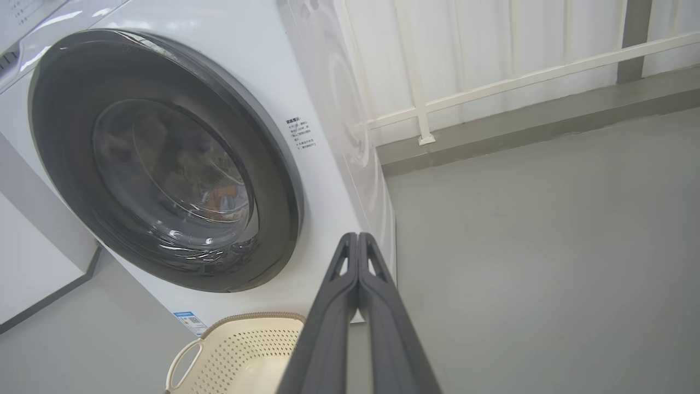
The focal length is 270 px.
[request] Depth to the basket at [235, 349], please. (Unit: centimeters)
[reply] 60.3 cm.
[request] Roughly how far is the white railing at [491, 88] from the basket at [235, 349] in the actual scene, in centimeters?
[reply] 118.5 cm.
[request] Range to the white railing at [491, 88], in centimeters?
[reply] 100.3 cm.
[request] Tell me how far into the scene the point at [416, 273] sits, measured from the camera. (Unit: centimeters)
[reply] 67.8 cm.
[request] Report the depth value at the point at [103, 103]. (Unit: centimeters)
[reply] 39.4 cm.
